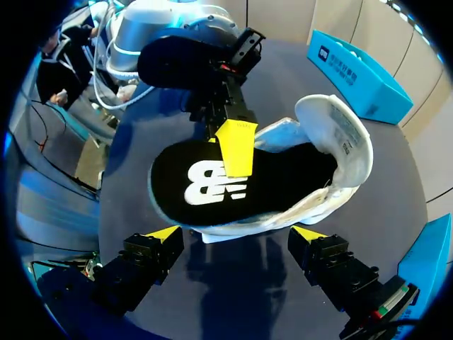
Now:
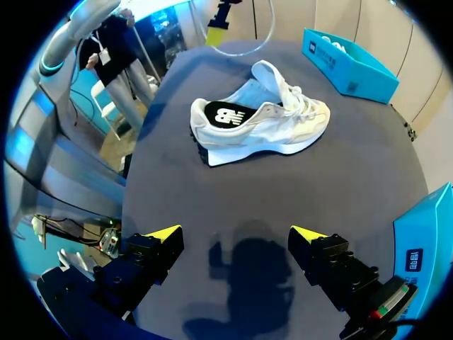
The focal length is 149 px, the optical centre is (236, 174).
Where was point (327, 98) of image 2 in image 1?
hidden
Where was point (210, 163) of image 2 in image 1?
[206, 242]
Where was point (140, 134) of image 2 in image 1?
[106, 172]
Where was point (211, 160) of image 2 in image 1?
[208, 240]
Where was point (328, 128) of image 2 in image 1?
hidden
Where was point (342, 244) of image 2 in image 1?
on the gripper
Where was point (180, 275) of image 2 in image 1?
out of view
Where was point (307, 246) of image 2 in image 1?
on the gripper
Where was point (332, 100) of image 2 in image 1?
hidden
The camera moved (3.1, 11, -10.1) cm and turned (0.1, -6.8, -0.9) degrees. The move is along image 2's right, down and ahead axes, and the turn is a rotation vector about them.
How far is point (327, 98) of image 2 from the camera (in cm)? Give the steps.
In image 1: hidden, so can't triangulate
Estimated depth ≈ 34.3 cm
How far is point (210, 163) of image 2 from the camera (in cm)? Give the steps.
In image 1: (206, 242)
Lens distortion: too large to triangulate
Estimated depth ≈ 28.4 cm
